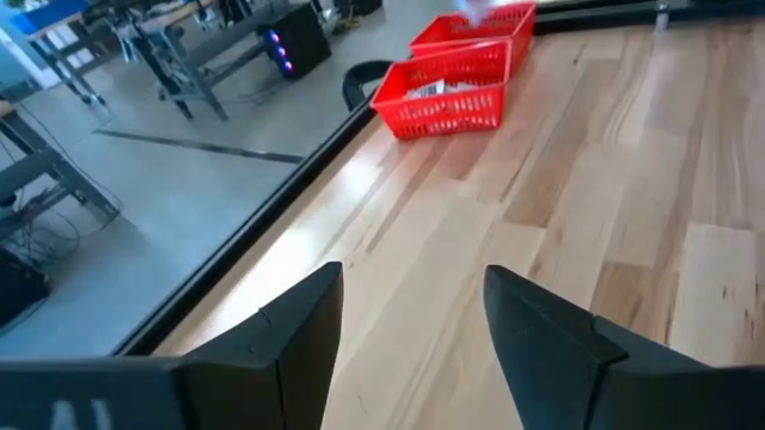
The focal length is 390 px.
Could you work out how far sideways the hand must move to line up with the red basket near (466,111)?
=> From here, 77 millimeters right.
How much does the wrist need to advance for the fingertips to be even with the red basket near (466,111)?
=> 337 millimeters along the approach axis.
